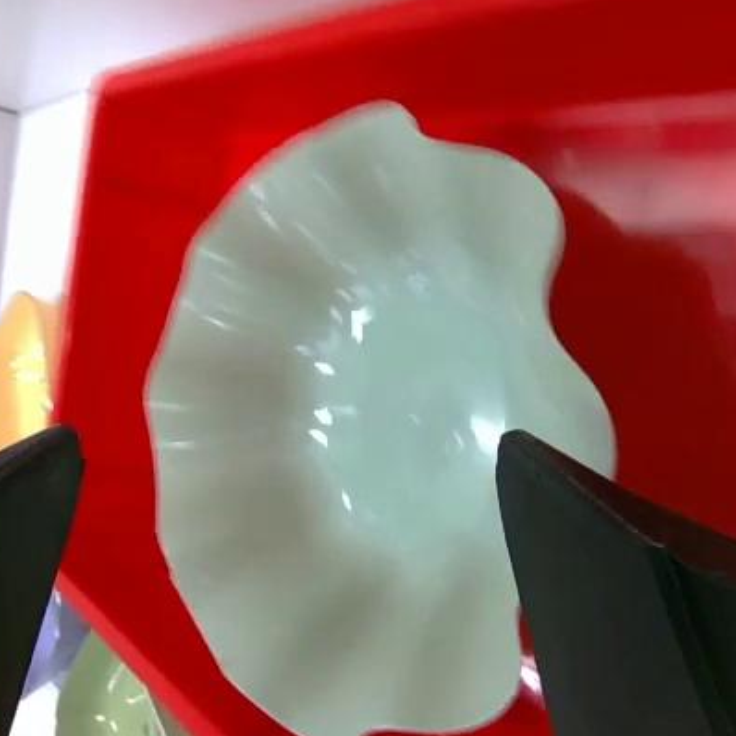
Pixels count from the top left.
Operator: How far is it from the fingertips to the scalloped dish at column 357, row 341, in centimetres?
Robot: 17.3 centimetres
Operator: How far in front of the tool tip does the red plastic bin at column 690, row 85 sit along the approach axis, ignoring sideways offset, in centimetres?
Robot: 12.7 centimetres
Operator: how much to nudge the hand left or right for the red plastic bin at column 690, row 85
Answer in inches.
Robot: right: 4.8 inches
